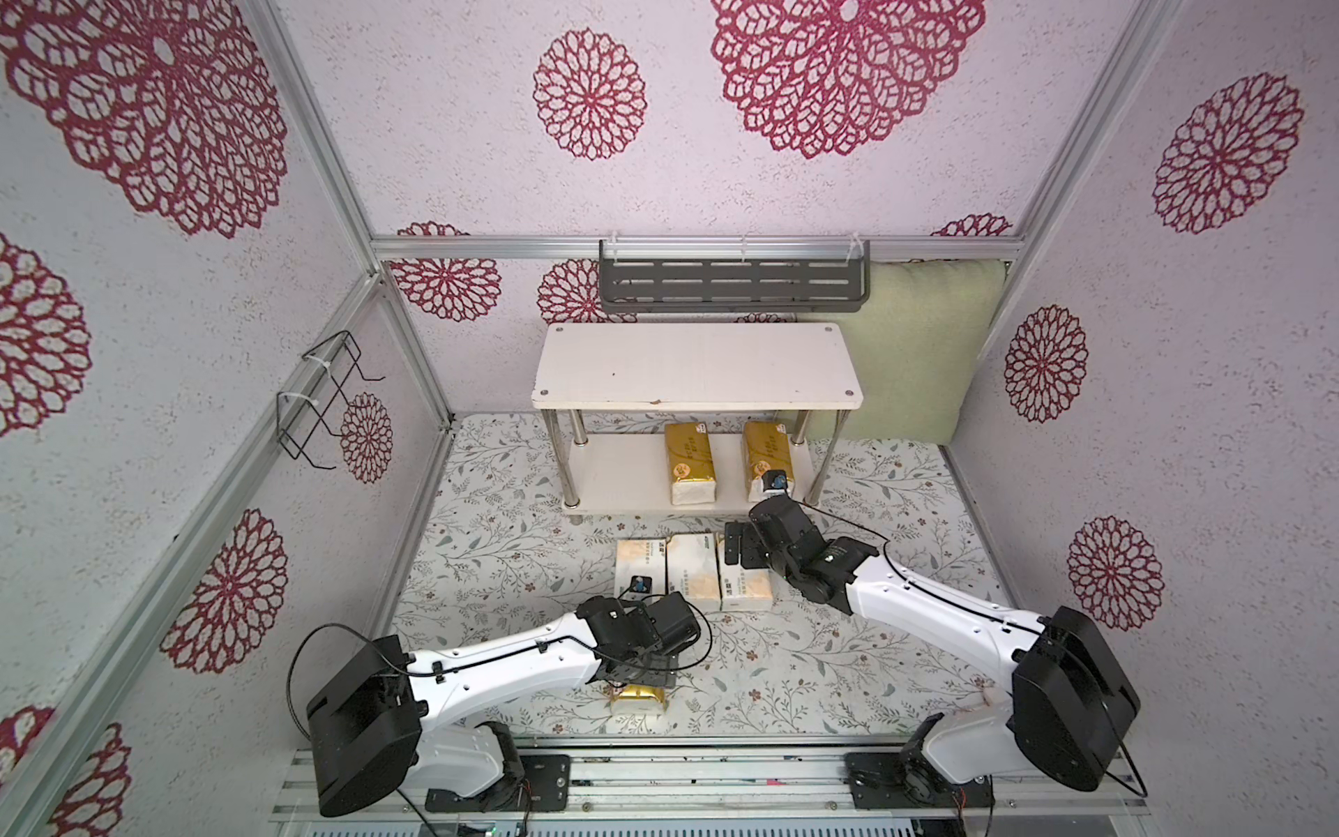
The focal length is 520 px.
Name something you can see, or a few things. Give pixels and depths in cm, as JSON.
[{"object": "green fabric cushion", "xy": [917, 342], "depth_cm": 99.9}]
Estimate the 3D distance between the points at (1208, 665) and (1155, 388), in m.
0.366
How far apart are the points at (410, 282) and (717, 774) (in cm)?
102.9
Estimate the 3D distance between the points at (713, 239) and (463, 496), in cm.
71.8
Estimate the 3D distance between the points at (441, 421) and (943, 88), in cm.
117.4
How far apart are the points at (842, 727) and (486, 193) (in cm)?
105.8
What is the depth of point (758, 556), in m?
0.776
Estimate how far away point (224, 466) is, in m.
0.659
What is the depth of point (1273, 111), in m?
0.582
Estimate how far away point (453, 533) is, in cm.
103.9
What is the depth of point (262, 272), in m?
0.716
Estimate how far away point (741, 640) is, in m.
0.897
